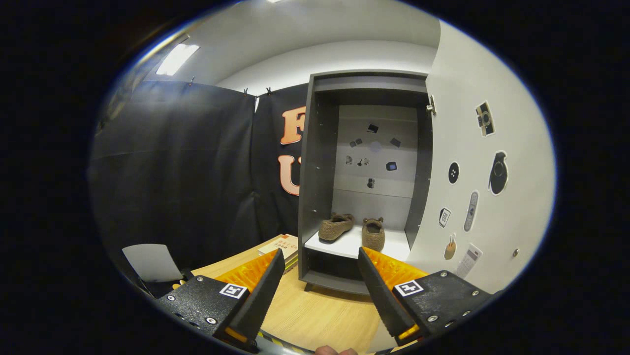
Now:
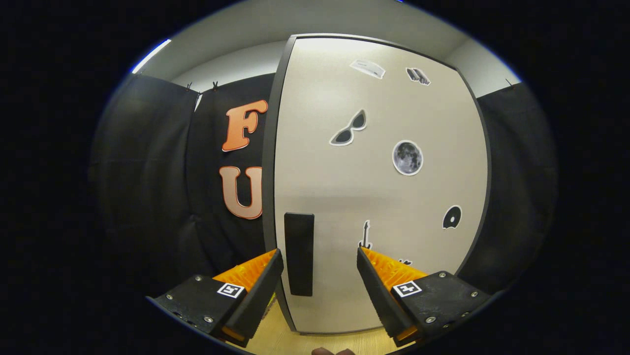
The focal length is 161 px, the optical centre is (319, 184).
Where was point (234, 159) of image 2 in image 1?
[289, 150]
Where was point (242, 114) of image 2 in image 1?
[295, 116]
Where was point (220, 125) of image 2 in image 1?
[278, 124]
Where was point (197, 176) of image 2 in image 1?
[259, 162]
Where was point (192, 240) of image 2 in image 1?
[247, 213]
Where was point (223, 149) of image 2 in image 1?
[281, 142]
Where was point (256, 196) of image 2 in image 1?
hidden
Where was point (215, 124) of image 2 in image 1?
[274, 122]
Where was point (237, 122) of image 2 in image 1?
[291, 121]
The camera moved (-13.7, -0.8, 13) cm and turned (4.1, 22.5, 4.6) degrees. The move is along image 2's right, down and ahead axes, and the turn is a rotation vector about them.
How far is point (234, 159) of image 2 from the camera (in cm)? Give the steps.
Same point in image 1: (289, 150)
Lens distortion: too large to triangulate
Depth ≈ 74.7 cm
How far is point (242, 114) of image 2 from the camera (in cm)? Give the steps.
Same point in image 1: (295, 116)
Lens distortion: too large to triangulate
Depth ≈ 75.2 cm
